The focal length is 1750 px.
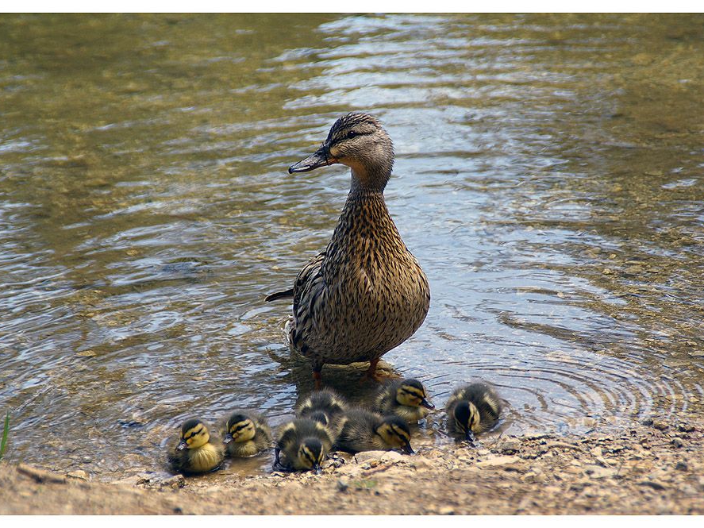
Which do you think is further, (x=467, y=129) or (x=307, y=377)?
(x=467, y=129)

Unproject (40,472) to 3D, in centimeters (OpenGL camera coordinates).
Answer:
(-147, -99, -827)

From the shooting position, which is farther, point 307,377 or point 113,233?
point 113,233

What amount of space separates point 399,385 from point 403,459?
1.26 metres

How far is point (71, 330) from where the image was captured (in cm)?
1315

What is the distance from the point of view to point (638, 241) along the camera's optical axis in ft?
49.5

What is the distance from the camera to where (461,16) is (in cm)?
3097

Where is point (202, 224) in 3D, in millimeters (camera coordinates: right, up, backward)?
(-1440, 383, -16869)

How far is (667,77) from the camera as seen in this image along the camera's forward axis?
23.6 metres

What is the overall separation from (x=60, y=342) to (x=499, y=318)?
323 cm

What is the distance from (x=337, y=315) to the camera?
1070 centimetres

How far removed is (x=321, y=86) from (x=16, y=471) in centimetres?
1633

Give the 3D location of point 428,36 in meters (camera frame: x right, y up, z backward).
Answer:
(1.27, 3.76, -28.90)

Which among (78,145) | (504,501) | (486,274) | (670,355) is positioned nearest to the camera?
(504,501)

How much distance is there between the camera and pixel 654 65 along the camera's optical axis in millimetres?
24740

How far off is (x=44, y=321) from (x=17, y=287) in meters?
1.09

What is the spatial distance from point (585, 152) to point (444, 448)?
988 centimetres

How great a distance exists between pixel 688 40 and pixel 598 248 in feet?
41.9

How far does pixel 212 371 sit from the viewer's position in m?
12.0

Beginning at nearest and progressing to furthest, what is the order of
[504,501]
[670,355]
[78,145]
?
[504,501] < [670,355] < [78,145]

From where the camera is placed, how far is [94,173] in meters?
19.4

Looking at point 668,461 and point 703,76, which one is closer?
point 668,461

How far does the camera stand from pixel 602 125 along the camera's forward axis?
20685 millimetres
